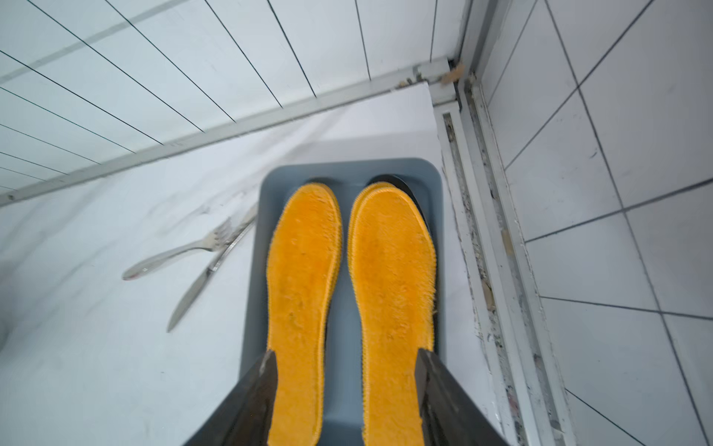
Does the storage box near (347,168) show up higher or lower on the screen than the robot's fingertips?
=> higher
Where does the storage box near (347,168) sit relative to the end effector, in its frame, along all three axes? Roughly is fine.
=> 2 mm to the left / 17 mm up / 199 mm forward
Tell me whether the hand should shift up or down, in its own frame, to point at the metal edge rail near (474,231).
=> down
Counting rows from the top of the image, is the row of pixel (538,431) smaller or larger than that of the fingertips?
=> larger
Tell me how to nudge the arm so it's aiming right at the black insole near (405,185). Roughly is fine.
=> 57 mm to the right / 7 mm up
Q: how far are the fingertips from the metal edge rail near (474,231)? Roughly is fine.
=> 218 mm
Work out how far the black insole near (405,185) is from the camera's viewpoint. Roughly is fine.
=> 253 mm
